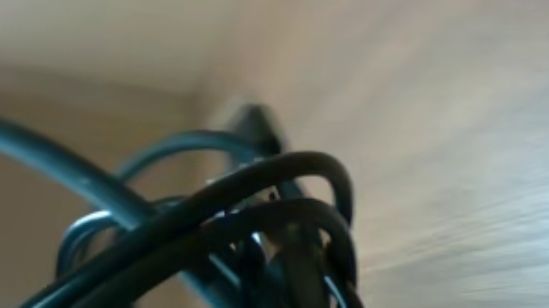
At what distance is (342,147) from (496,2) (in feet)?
0.579

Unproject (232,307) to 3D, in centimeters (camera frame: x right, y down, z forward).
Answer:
(-0.6, 2.2, 8.6)

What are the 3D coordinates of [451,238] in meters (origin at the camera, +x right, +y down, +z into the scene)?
(0.089, 0.042, 0.294)

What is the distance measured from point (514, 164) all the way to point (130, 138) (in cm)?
83.4

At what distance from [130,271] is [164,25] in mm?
810

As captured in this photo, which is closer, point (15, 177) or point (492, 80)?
point (492, 80)

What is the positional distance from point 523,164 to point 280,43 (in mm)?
399

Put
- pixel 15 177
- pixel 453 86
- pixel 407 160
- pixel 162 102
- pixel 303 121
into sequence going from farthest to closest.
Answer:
1. pixel 162 102
2. pixel 15 177
3. pixel 303 121
4. pixel 407 160
5. pixel 453 86

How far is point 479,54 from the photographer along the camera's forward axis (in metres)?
0.294

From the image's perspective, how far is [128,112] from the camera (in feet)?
3.365

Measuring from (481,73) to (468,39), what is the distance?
0.078 ft

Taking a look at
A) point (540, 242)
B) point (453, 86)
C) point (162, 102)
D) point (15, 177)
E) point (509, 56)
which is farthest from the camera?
point (162, 102)

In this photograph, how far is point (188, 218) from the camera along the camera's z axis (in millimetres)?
88

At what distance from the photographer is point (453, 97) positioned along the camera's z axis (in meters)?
0.312

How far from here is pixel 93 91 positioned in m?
1.016

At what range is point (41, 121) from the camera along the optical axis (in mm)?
990

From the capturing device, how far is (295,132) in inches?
21.44

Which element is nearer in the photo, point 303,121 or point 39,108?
point 303,121

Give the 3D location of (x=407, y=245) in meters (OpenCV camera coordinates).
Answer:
(0.076, 0.052, 0.335)

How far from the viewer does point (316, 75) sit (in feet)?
1.673

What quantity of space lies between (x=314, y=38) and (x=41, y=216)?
614mm

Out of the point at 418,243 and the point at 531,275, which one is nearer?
the point at 531,275

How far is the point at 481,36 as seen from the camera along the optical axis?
295mm
